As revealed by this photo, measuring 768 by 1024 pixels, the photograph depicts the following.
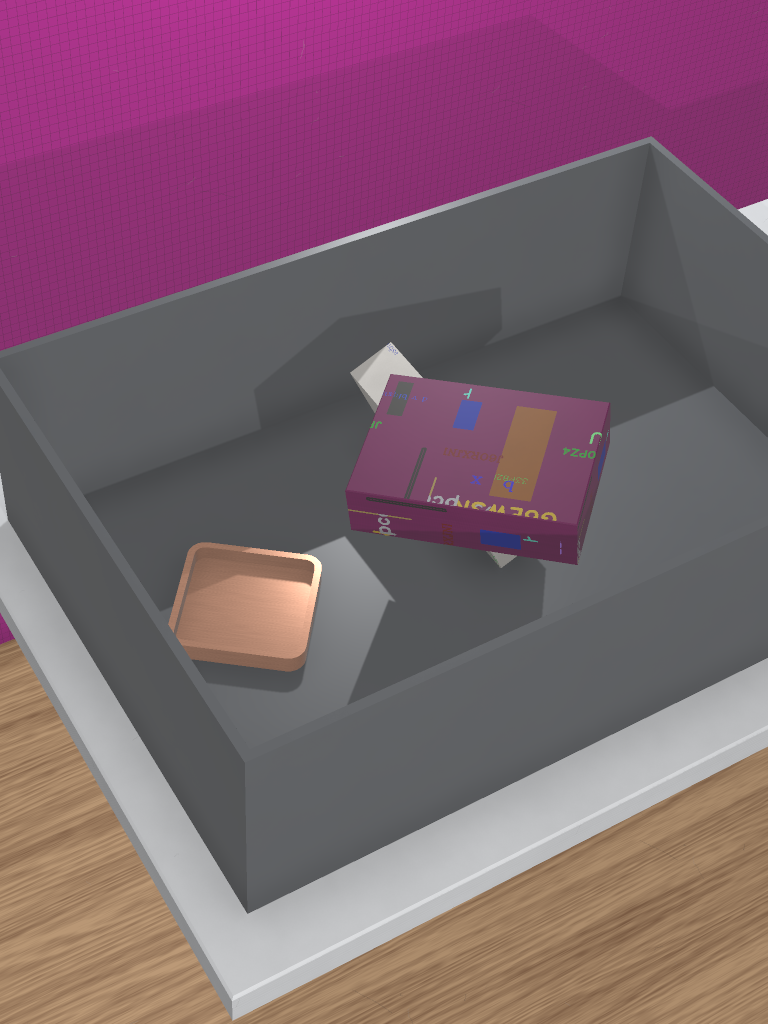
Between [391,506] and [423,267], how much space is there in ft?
0.913

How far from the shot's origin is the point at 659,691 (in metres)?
1.230

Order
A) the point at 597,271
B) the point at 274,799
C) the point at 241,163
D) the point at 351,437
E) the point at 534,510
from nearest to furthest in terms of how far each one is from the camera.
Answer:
the point at 274,799, the point at 534,510, the point at 351,437, the point at 597,271, the point at 241,163

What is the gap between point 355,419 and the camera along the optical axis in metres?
1.443

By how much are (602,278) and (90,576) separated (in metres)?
0.596

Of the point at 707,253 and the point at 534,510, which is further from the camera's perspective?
the point at 707,253

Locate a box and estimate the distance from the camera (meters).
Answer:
(480,468), 1.209 meters

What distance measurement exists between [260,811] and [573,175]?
64.2 cm

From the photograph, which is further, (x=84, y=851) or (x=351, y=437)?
(x=84, y=851)

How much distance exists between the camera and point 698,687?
4.135 ft

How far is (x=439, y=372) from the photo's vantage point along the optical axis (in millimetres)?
1488

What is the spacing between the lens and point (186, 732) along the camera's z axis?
109.3 centimetres

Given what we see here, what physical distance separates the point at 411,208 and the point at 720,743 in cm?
87.1

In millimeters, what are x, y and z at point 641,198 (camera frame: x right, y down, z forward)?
(223, -271, 1489)

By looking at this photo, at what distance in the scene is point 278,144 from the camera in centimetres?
174.9

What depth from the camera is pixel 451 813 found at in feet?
3.879

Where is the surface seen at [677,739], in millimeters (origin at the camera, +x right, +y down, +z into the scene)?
(211, 163, 1235)

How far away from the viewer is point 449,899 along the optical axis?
45.36 inches
